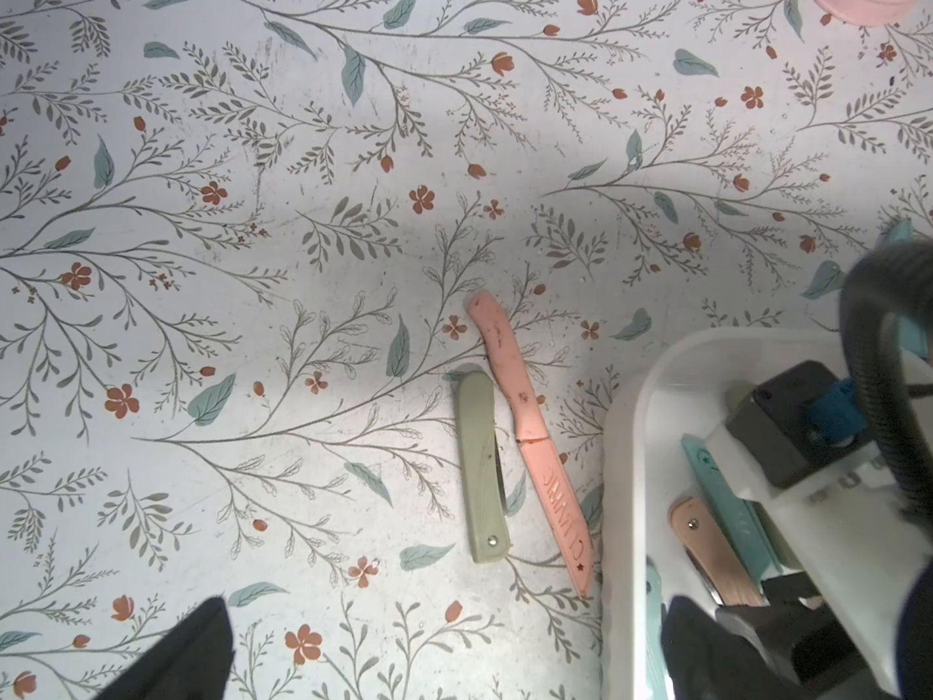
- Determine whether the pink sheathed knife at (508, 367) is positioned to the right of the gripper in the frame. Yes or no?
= yes
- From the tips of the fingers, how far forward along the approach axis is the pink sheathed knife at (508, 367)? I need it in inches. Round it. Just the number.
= 7
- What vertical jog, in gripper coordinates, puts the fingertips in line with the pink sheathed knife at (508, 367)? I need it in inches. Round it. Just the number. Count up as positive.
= -1
